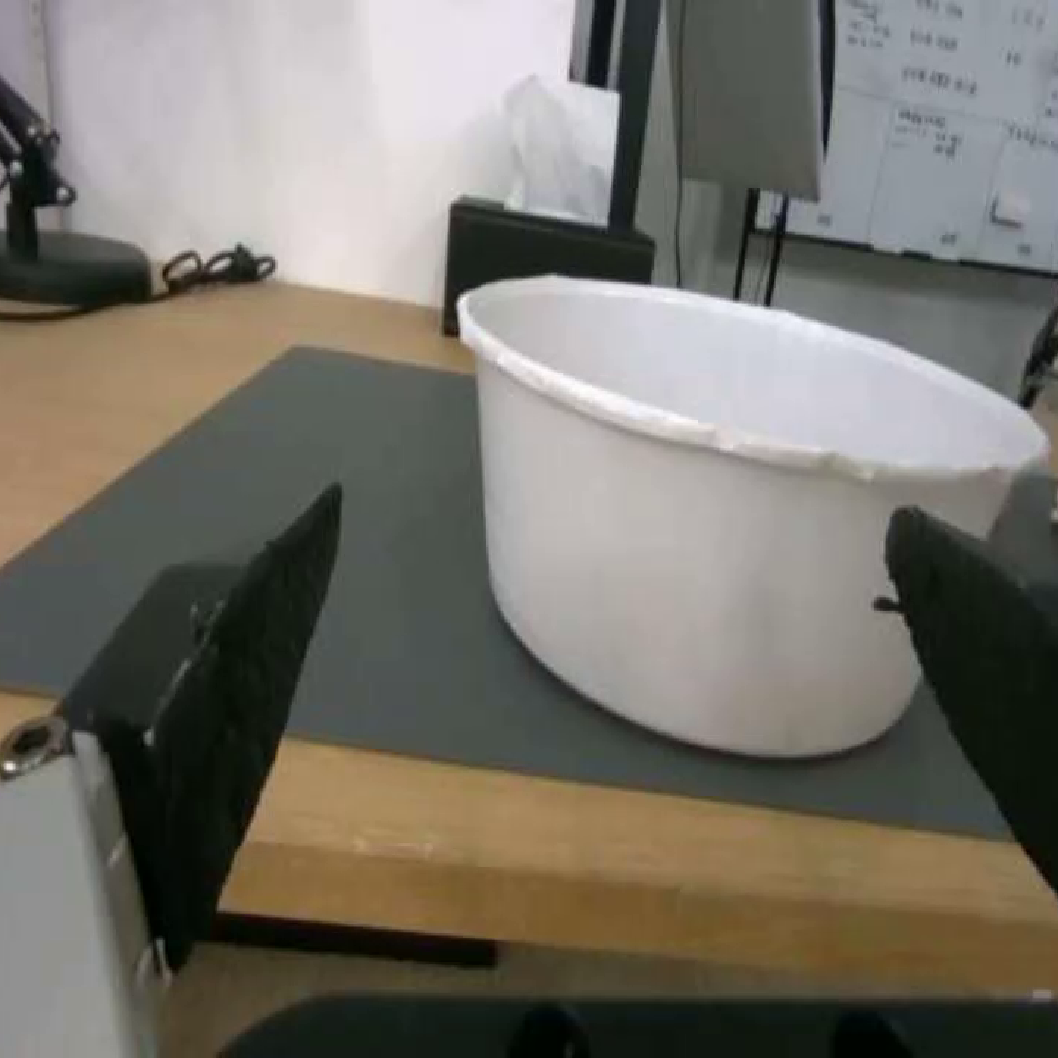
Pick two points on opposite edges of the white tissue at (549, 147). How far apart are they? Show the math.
Real span ~ 10.1 cm
Opposite edges: (512, 143), (613, 154)
Span in pixels = sqrt((613 - 512)**2 + (154 - 143)**2) = 102 px
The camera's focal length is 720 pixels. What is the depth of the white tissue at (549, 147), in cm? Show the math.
Distance = focal length * real span / span in pixels = 720 * 10.1 / 102 = 71.3 cm
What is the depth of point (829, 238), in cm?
276.5
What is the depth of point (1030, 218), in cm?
277.4
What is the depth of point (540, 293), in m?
0.37
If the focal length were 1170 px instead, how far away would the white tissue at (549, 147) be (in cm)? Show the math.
Distance = focal length * real span / span in pixels = 1170 * 10.1 / 102 = 115.9 cm
